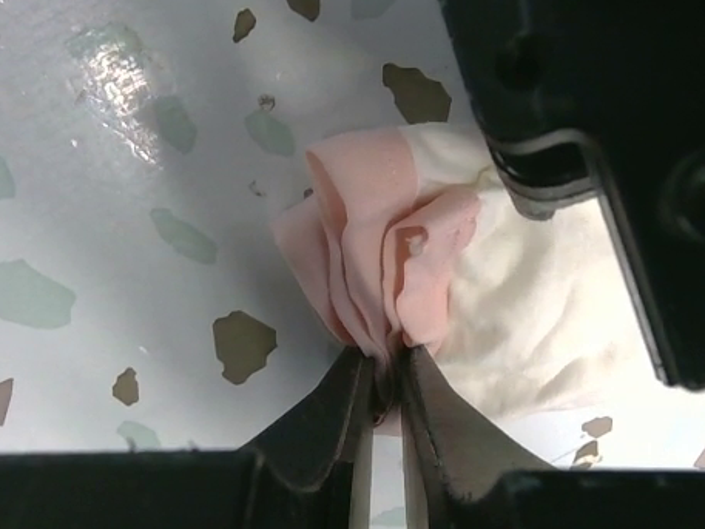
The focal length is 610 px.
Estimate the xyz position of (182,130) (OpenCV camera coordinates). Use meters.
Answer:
(-0.033, -0.026, 0.123)

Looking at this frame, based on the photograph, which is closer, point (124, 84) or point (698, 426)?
point (124, 84)

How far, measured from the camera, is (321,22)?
11.8 centimetres

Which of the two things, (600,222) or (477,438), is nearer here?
(477,438)

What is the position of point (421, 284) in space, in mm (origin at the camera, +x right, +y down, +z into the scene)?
(15, 4, 130)

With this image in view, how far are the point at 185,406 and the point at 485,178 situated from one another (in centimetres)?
9.0

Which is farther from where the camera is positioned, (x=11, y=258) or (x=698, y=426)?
(x=698, y=426)

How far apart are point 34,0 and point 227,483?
0.107 meters

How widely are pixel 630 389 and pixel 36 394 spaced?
0.502ft

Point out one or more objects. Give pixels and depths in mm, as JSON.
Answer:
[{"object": "underwear", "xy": [395, 255], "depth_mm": 127}]

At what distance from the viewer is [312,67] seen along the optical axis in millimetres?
122

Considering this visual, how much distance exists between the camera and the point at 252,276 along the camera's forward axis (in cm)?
13.8

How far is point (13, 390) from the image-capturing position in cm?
14.1

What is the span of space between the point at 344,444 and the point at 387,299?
0.161 feet

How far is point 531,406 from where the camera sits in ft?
0.500

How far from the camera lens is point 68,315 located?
135mm

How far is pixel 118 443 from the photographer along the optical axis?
15.1cm

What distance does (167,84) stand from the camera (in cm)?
11.9
